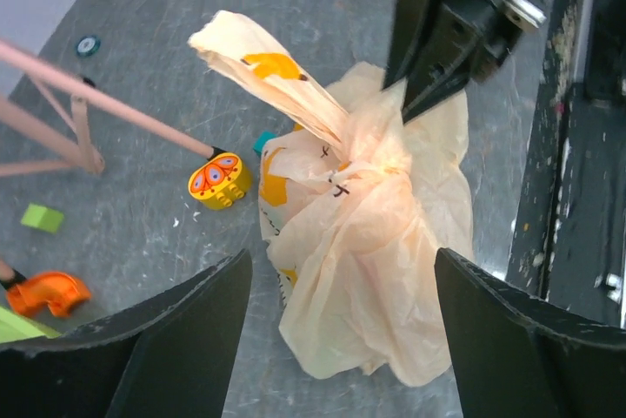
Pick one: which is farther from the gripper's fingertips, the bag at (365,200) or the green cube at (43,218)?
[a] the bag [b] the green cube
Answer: b
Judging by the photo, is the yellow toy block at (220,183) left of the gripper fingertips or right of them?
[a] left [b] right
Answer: a
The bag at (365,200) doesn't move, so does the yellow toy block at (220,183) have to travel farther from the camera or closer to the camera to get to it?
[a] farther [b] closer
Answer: b
